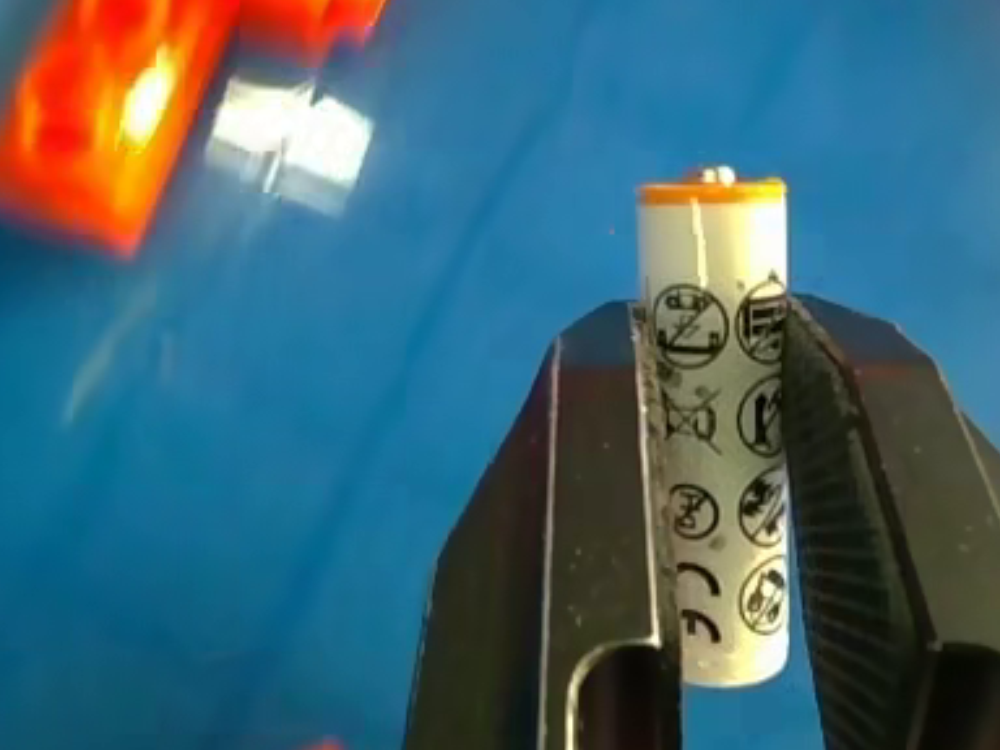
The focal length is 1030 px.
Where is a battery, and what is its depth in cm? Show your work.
Position in the image: (709, 407)
Endpoints: (713, 170), (716, 686)
Size in the image = sqrt((716 - 713)^2 + (686 - 170)^2) = 516 px
Physical size: about 5.1 cm
Depth = focal length * physical size / size in the image = 1030 * 5.1 / 516 = 10.2 cm
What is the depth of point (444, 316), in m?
0.130
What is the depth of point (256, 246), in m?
0.128
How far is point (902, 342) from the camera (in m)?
0.082
